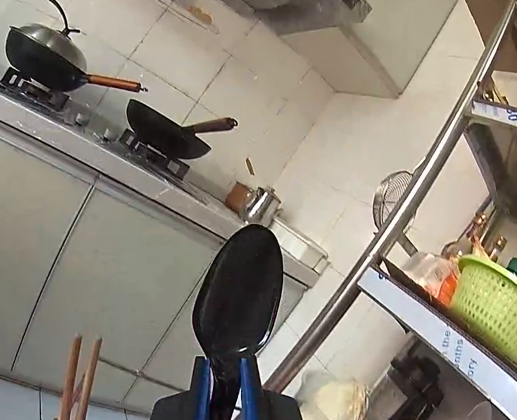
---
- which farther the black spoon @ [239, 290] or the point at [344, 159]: The point at [344, 159].
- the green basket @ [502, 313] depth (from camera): 382 mm.
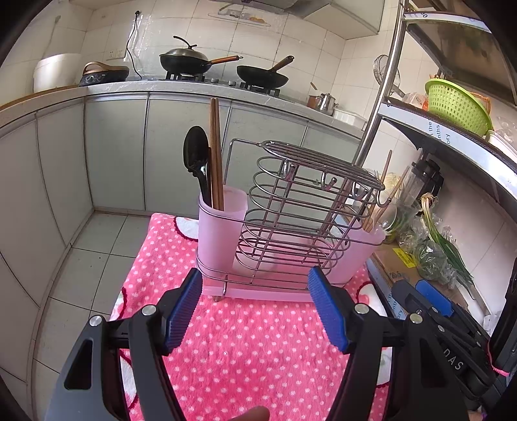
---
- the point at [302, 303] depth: 330 mm.
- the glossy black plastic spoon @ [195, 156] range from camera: 198 mm.
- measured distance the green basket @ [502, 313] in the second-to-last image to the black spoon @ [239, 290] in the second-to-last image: 431 mm.
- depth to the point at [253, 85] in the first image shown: 1484 mm.
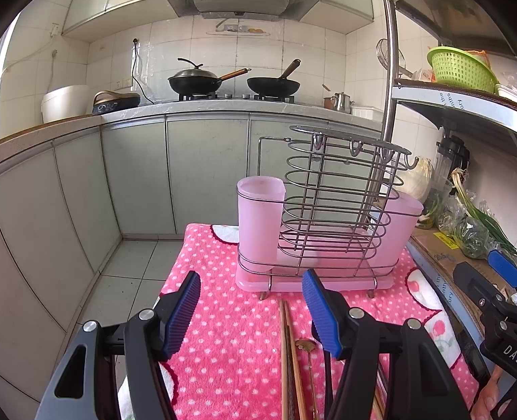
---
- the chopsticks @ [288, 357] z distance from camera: 201 mm.
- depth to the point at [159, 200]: 1011 mm.
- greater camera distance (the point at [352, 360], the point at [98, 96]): The point at [98, 96].
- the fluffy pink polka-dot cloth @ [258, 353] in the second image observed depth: 239 mm.
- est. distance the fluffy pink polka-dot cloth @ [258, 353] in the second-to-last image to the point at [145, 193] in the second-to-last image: 1008 mm.
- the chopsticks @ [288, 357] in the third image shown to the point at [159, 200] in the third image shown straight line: 1009 mm.
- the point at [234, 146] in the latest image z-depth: 939 mm.
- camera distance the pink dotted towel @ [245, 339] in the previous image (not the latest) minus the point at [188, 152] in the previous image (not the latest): 63 mm.
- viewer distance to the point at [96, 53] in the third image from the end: 1158 mm.
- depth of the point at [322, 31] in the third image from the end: 1213 mm.
